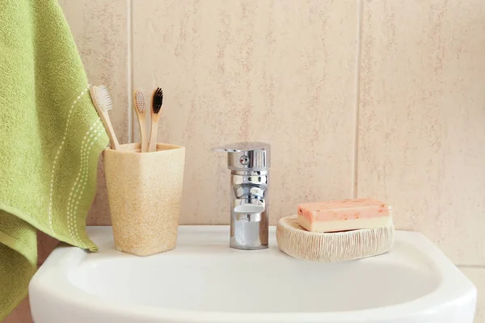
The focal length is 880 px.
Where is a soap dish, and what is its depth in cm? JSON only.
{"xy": [331, 242], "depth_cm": 89.3}
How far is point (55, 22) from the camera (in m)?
0.92
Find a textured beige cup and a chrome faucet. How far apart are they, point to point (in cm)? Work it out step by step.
Textured beige cup: pixel (145, 197), depth ≈ 91.0 cm
Chrome faucet: pixel (248, 193), depth ≈ 93.5 cm
Offset in the image plane ≈ 10.7 cm
Depth offset = 93.5 − 91.0 = 2.5 cm
Straight-line distance = √(offset in the image plane² + depth offset²) = √(10.7² + 2.5²) = 11.0 cm
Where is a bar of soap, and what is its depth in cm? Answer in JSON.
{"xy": [343, 215], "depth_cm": 90.0}
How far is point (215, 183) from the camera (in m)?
1.02
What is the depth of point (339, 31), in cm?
99.6
